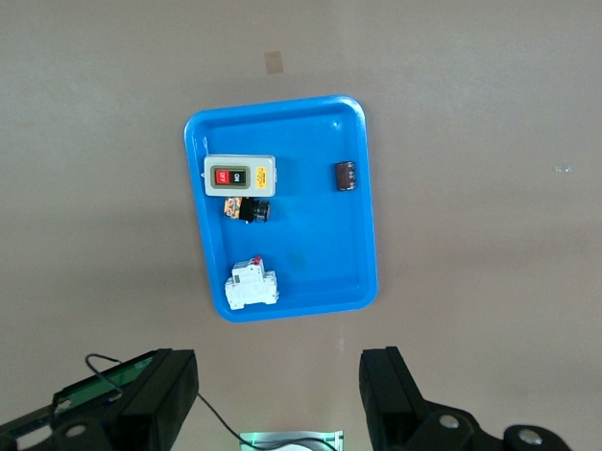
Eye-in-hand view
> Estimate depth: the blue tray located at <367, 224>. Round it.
57 centimetres
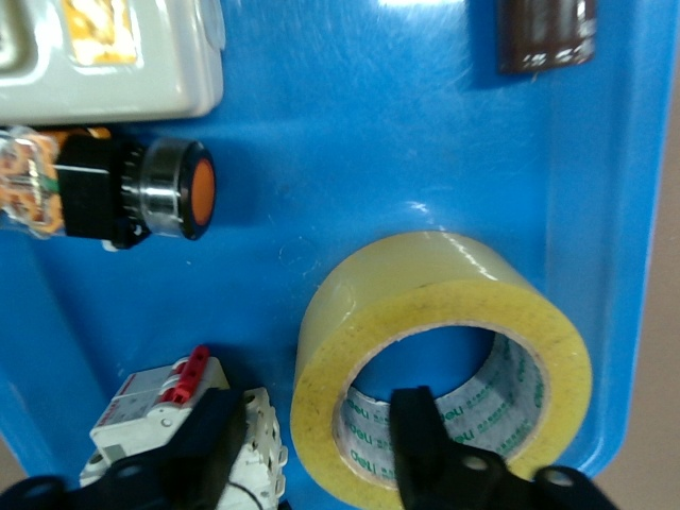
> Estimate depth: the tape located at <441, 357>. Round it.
20 centimetres
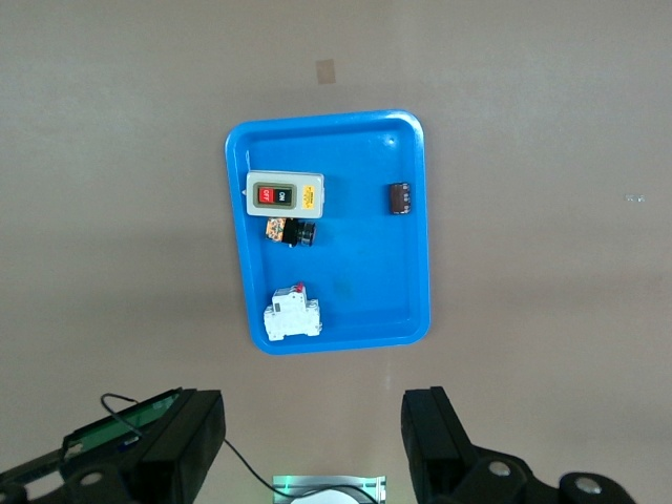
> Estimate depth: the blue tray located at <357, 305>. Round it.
62 centimetres
